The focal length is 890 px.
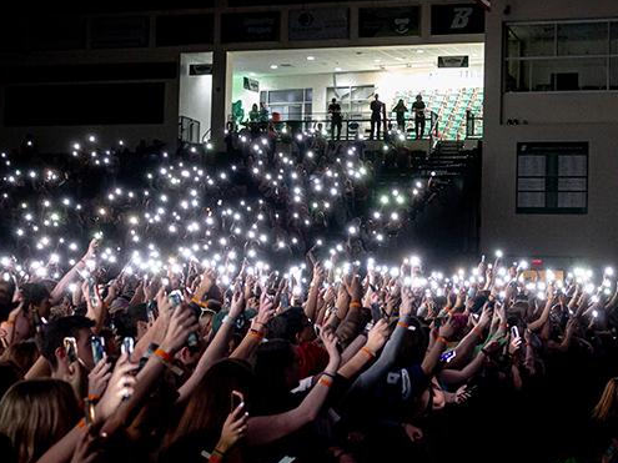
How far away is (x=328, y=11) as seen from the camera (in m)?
28.0

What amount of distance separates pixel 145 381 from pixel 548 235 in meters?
20.8

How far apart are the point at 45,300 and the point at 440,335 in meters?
3.15

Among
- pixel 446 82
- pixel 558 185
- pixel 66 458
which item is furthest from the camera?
pixel 446 82

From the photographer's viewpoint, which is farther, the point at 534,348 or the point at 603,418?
the point at 534,348

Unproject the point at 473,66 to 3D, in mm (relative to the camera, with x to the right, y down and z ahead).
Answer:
(5400, -5425, 28940)

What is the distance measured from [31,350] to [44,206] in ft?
46.1

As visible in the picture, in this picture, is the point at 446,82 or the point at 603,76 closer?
the point at 603,76

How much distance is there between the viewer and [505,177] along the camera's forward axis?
911 inches

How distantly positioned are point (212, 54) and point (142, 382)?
27.2 metres

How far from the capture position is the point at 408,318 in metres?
5.28

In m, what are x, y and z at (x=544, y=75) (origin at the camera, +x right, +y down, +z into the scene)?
(6.40, -4.26, 23.71)

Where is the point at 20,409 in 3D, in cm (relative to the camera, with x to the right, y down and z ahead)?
(-95, 60, 316)

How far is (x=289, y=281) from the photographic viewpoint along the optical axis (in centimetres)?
959

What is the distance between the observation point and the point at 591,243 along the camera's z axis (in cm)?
2223

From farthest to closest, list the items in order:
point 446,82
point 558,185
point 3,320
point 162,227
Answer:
point 446,82 → point 558,185 → point 162,227 → point 3,320

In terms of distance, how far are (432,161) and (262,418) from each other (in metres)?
20.0

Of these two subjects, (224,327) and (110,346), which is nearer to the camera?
(224,327)

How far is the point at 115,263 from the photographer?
15.6 metres

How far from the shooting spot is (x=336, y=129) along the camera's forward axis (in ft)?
90.2

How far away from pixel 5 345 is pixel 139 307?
200 centimetres

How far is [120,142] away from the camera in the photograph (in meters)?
29.3

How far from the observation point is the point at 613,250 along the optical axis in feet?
72.2
